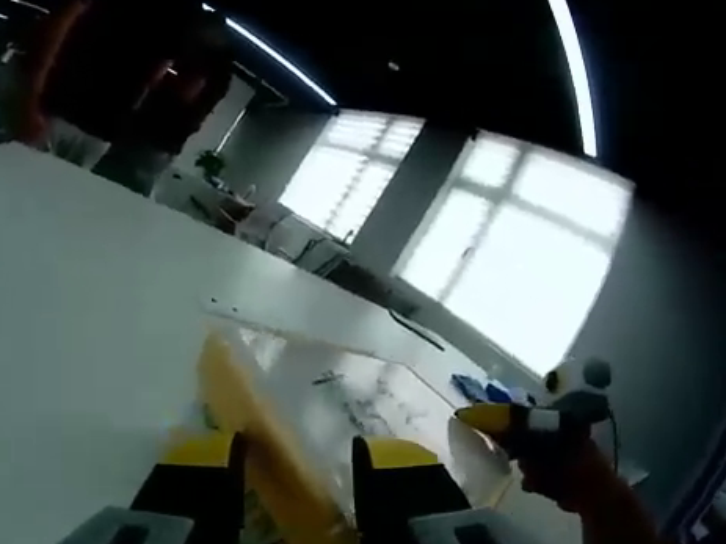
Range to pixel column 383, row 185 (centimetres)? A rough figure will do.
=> ~372 centimetres.
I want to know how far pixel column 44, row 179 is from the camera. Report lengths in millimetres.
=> ~381 millimetres.
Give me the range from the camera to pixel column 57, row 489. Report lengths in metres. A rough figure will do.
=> ~0.08 metres.
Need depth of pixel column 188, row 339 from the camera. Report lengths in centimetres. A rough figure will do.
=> ~30 centimetres.
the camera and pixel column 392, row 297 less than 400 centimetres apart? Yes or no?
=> Yes.
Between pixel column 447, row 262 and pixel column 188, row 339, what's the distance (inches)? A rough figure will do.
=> ~110 inches.
